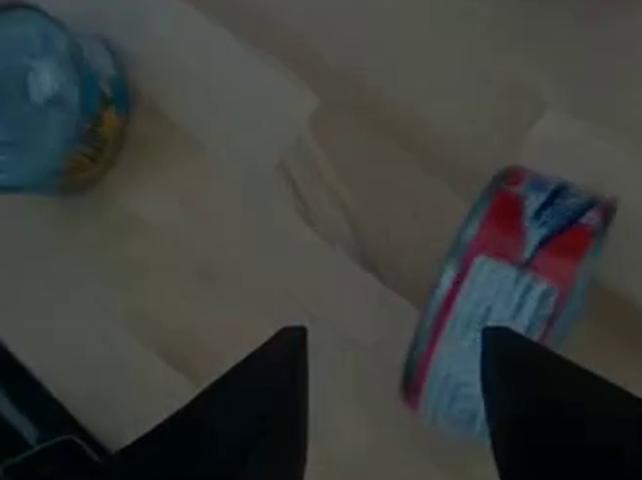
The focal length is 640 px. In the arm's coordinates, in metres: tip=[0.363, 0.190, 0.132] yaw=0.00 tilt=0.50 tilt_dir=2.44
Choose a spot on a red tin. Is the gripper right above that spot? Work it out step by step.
Red tin: pixel (502, 301)
Spot straight below the gripper: (467, 300)
Gap right in the picture: about 0.009 m
Gap up in the picture: about 0.000 m
Picture right, in the arm's axes = (cos(yaw), sin(yaw)) = (cos(0.00), sin(0.00)) = (1.000, 0.000)
Picture up, in the arm's axes = (-sin(yaw), cos(yaw)) = (0.000, 1.000)
Move = gap right * picture right + gap up * picture up = 0.009 * (1.000, 0.000) + 0.000 * (0.000, 1.000) = (0.009, 0.000) m
Goal = tip + move = (0.363, 0.190) + (0.009, 0.000) = (0.372, 0.190) m
Length of the move = sqrt(0.009^2 + 0.000^2) = 0.009 m
Lined up (within 0.02 m)? 0.009 < 0.02, so yes
